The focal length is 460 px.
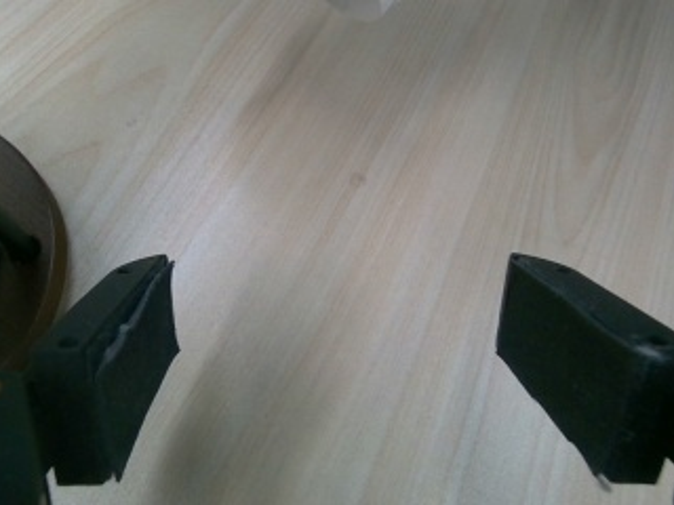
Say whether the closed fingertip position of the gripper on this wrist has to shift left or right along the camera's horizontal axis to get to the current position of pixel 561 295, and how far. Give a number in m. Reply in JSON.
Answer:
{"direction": "right", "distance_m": 0.036}

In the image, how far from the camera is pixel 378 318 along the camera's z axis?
0.152 meters

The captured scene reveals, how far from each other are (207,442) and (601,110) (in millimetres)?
210

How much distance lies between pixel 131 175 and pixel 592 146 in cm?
18.6

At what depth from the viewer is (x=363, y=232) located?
6.40 inches

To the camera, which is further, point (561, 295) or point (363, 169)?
point (363, 169)

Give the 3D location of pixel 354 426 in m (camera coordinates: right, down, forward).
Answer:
(0.005, 0.052, 0.138)

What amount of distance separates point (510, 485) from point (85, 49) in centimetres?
21.0

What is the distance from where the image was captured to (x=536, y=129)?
19.9cm

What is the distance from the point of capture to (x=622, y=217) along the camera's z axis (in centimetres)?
19.1

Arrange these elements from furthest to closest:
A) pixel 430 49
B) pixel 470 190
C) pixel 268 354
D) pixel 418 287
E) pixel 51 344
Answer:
pixel 430 49
pixel 470 190
pixel 418 287
pixel 268 354
pixel 51 344

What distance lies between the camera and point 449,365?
15.2cm

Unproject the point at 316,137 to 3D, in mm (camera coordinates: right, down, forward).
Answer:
(-8, -43, 173)

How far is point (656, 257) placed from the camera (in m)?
0.187

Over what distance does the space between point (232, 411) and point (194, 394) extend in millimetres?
12

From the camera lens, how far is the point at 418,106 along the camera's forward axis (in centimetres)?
19.0

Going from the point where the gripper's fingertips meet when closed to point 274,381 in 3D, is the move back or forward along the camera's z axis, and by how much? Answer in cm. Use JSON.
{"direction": "forward", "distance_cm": 2.3}

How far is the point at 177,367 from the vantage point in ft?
0.432

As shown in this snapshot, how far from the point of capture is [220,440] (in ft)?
0.417

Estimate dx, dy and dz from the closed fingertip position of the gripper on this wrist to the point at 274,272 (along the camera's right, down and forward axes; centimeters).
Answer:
(-1.9, -0.1, 3.6)

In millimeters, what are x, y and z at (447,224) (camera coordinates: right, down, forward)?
(40, -10, 171)

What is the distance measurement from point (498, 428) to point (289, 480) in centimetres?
6.7

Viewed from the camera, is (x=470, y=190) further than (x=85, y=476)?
Yes

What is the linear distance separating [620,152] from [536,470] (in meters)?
0.137

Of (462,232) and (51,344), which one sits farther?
(462,232)

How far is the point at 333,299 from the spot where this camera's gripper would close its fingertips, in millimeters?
38

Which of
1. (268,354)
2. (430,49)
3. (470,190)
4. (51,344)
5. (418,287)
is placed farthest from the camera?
(430,49)
